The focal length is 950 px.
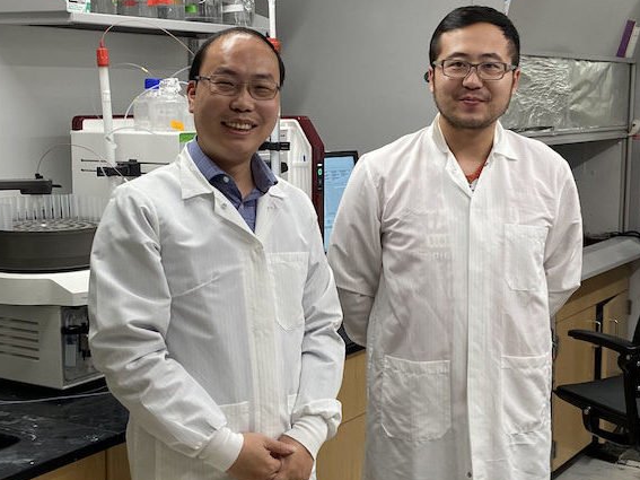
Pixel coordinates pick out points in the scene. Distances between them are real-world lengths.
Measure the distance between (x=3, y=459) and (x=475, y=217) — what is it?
105 cm

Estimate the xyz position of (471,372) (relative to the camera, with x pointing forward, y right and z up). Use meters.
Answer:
(2.01, 0.32, -0.28)

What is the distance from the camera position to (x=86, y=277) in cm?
199

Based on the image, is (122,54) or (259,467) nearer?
(259,467)

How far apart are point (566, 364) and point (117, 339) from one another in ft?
8.14

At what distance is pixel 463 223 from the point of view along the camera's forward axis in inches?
80.6

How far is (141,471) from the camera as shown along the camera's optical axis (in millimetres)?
1579

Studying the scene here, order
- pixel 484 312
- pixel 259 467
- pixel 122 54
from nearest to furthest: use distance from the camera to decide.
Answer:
pixel 259 467 < pixel 484 312 < pixel 122 54

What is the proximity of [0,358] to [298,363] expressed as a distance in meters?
0.78

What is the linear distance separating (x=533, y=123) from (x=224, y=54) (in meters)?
2.09

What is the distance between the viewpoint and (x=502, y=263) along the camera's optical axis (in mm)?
2034

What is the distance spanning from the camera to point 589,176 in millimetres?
4387

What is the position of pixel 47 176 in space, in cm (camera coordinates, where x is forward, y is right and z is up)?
(262, -75, 17)

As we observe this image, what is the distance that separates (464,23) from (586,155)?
8.42 feet

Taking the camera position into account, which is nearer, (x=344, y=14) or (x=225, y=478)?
(x=225, y=478)

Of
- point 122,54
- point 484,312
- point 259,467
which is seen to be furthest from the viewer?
point 122,54

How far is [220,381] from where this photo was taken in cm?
154

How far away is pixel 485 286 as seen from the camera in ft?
6.64

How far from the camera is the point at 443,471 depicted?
6.71ft

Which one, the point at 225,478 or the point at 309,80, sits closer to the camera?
the point at 225,478

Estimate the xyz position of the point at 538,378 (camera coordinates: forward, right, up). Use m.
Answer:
(2.06, 0.48, -0.30)

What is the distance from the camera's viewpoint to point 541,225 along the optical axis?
6.84 feet

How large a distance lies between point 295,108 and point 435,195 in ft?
4.61
